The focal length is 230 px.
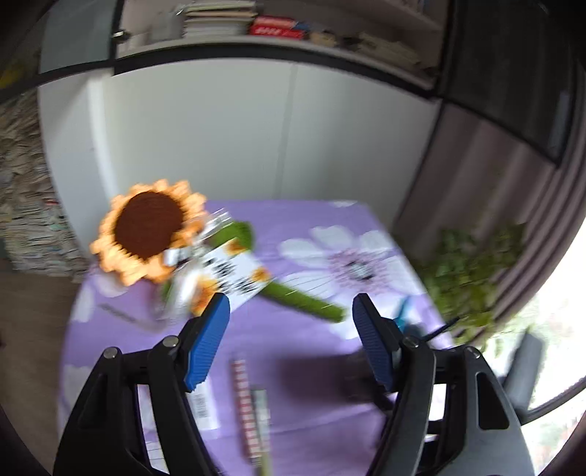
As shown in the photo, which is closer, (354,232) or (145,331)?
(145,331)

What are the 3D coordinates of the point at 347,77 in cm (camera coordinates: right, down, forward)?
(14.7, -45.0, 49.6)

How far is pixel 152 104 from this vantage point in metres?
0.42

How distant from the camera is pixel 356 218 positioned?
18.97 inches

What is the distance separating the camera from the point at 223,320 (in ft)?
0.35

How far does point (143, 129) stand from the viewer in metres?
0.46

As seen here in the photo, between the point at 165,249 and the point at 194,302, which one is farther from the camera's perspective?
the point at 165,249

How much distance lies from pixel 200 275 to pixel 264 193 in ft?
1.59

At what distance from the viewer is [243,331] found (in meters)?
0.26

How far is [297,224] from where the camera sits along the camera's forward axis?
435 millimetres

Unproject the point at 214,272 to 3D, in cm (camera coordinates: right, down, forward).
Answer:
(-10.4, 4.4, 28.0)

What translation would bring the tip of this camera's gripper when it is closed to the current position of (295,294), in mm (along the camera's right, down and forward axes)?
(2, 37, 155)

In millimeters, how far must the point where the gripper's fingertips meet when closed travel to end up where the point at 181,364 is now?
78

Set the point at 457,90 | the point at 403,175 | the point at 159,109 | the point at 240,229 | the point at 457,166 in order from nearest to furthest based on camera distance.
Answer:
1. the point at 240,229
2. the point at 159,109
3. the point at 457,90
4. the point at 457,166
5. the point at 403,175

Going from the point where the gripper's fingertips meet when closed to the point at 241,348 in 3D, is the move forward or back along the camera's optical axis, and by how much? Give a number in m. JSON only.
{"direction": "forward", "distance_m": 0.110}

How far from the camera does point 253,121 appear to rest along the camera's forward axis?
0.54 metres

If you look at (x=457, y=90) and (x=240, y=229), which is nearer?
(x=240, y=229)

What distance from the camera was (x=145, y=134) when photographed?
0.47 metres

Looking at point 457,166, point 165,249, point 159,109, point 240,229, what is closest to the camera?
point 165,249

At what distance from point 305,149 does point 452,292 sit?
60.9 centimetres

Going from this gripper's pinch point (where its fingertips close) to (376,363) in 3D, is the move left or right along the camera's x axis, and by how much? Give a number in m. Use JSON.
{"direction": "right", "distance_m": 0.034}

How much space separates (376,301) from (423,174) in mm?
719

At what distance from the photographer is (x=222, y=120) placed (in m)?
0.51

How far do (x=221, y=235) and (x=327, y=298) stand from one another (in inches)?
7.16

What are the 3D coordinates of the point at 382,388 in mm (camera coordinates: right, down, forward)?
(76, 128, 151)

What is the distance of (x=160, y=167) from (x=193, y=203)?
33.0cm

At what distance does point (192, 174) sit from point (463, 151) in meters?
0.90
